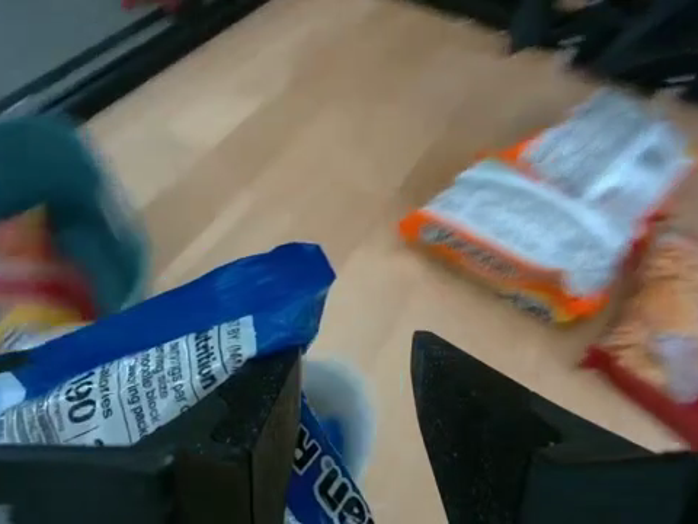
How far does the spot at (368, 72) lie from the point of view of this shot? 46.2 cm
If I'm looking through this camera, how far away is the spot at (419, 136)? 41.5 cm
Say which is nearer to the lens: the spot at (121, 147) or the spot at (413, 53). The spot at (121, 147)
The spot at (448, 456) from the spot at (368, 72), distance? 43.7 cm
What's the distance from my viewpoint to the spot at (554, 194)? 32.1 cm
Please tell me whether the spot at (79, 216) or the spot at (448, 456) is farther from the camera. The spot at (79, 216)
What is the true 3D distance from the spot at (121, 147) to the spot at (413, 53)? 31.0 cm
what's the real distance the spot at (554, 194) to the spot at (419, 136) 13.6 cm
